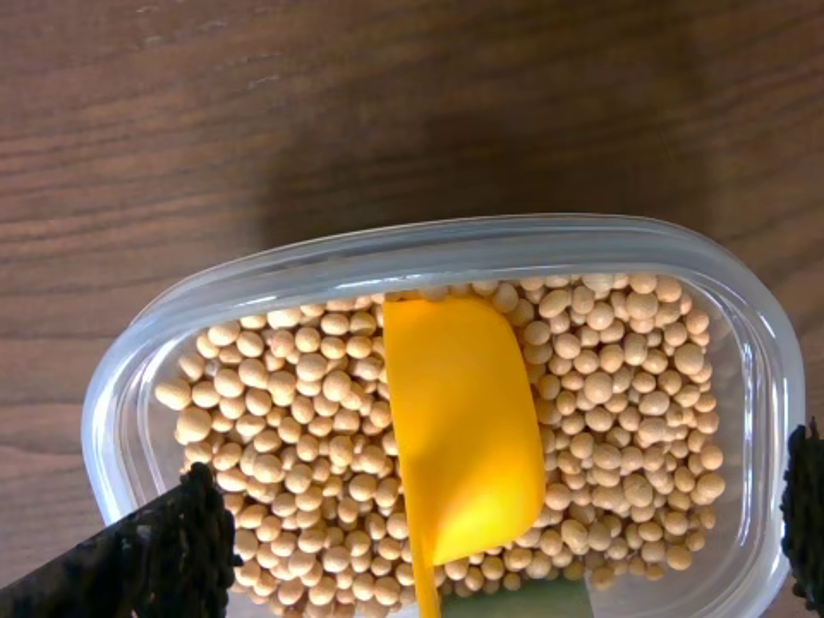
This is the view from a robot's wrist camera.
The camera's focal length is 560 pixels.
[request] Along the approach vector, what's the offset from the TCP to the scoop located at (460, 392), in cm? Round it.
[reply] 4 cm
